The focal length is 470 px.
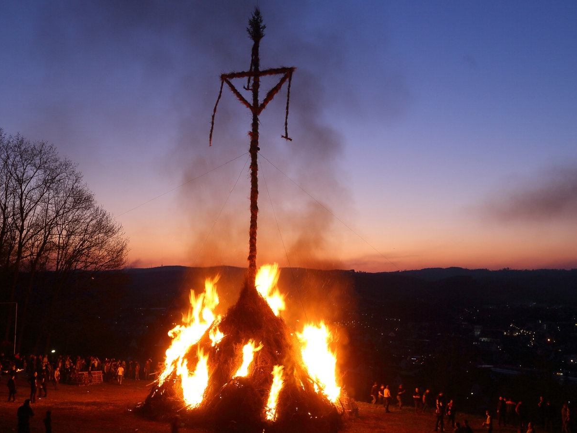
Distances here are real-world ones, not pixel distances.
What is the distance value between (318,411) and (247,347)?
292 cm

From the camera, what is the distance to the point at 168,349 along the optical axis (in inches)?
729

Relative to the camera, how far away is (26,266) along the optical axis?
112 ft

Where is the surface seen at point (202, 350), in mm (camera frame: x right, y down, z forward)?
(-2920, 4543, 15920)

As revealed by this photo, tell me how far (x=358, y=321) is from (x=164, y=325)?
2597cm

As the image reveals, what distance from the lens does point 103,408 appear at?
17597 mm

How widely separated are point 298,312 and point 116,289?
18361 mm

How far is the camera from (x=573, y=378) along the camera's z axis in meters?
43.6

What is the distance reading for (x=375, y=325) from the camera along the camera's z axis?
61.3 metres

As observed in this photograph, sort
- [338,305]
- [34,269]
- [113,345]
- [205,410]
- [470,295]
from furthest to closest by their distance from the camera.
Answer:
[470,295]
[113,345]
[34,269]
[338,305]
[205,410]

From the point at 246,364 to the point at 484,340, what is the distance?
2138 inches

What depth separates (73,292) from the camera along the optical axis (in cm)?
3562

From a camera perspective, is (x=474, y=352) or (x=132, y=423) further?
(x=474, y=352)

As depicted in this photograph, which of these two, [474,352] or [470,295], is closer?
[474,352]

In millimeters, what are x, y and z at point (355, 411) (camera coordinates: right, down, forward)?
(2494, 7295, 17531)

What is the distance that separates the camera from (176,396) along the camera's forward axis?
15878mm

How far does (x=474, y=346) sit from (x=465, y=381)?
14253mm

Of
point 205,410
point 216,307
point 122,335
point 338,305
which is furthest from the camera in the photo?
point 122,335

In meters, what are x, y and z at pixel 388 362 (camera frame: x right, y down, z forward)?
(10.15, 14.80, 47.66)

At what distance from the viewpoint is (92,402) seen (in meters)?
19.1

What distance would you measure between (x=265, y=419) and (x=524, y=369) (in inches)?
1639

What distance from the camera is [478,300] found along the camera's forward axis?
257ft

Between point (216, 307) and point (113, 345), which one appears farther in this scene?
point (113, 345)
